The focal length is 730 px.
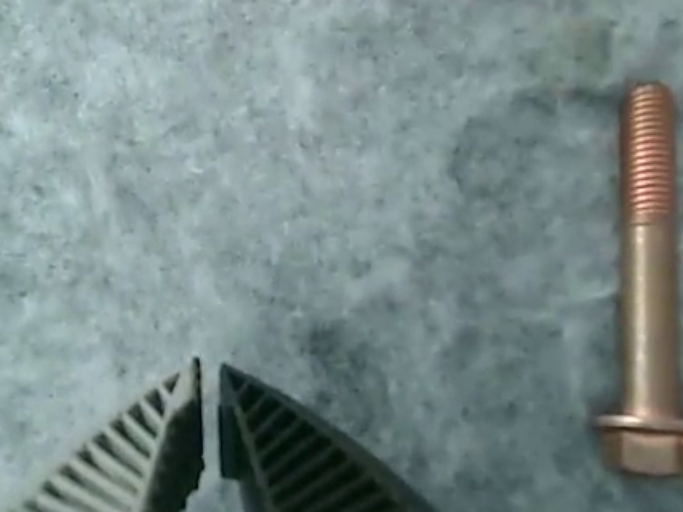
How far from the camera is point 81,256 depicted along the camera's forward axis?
149 mm

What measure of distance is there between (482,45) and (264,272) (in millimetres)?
66

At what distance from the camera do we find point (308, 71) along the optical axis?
0.156m

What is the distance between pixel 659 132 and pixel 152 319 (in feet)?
0.344

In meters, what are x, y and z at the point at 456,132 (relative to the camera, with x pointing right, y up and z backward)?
(0.024, 0.025, -0.153)

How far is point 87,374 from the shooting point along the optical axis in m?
0.144

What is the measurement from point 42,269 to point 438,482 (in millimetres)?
91

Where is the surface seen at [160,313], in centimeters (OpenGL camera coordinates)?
(-3.7, -1.2, -14.7)

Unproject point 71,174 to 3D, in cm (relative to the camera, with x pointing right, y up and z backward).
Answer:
(-5.8, 1.8, -15.3)

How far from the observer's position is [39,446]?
141 millimetres

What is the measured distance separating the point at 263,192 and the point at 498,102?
0.052 metres

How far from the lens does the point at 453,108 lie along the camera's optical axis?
0.154 m

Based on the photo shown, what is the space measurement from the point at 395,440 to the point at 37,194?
0.091 metres

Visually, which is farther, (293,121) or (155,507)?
(293,121)

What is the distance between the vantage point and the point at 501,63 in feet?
0.512

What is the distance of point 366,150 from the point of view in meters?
0.153

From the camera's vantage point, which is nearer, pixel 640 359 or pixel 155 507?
pixel 155 507

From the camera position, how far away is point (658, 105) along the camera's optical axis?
5.71 inches

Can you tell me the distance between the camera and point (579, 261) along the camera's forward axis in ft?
0.483

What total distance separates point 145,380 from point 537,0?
113 millimetres
